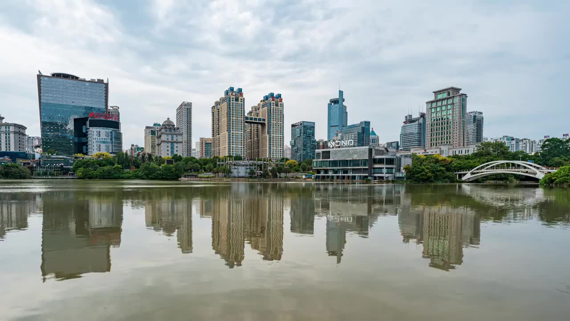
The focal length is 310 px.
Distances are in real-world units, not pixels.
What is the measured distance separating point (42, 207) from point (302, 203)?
74.5 feet

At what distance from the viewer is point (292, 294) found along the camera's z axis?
8.83m

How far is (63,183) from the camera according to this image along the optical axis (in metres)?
76.4

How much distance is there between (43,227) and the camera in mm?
17859

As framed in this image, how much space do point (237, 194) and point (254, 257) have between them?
31.0 m

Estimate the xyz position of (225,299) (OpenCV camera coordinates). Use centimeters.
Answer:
(-159, 373, 840)

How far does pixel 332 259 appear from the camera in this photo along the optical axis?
12281 millimetres

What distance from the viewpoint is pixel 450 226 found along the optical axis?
19.1 metres

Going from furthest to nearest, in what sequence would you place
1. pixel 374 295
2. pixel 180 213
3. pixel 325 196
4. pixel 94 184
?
pixel 94 184 → pixel 325 196 → pixel 180 213 → pixel 374 295

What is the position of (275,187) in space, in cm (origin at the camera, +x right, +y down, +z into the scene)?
(-200, 554, 6544)

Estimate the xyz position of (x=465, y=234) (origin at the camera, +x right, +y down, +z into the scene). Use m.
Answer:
(9.68, 3.98, 16.83)

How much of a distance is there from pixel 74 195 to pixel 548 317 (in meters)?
43.5

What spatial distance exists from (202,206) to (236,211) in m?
4.99

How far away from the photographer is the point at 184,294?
343 inches

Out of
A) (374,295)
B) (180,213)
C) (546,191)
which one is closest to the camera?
(374,295)

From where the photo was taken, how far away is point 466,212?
986 inches

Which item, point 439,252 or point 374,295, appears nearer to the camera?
point 374,295

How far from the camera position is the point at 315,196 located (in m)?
40.6

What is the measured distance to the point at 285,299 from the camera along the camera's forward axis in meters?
8.45

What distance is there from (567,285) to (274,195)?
34346 mm

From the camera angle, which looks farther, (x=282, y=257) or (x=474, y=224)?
(x=474, y=224)

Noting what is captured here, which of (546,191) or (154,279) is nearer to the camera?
(154,279)

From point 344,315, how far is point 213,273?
187 inches
